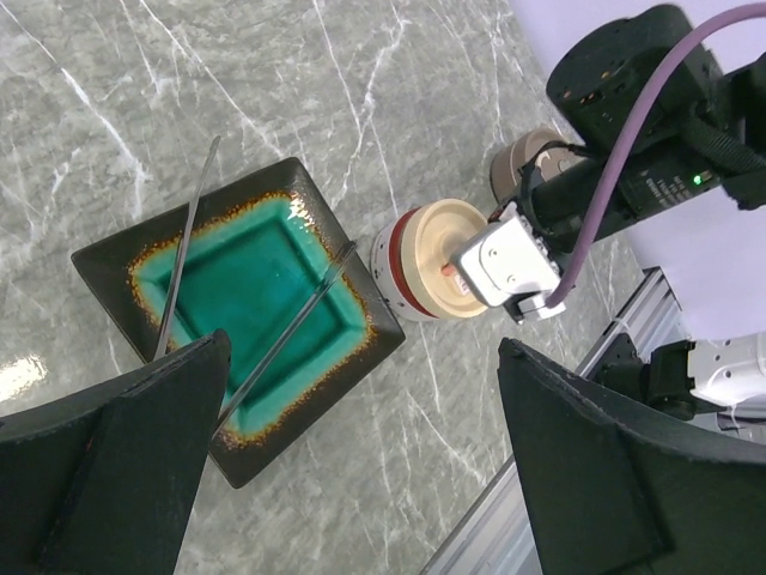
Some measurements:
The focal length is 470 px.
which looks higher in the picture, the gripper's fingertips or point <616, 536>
the gripper's fingertips
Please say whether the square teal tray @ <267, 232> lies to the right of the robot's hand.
no
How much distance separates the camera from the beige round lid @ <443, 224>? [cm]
44.2
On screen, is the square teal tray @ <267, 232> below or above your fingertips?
above
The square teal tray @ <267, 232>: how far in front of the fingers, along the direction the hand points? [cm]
22.1
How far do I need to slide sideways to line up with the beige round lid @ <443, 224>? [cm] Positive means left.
-6.1
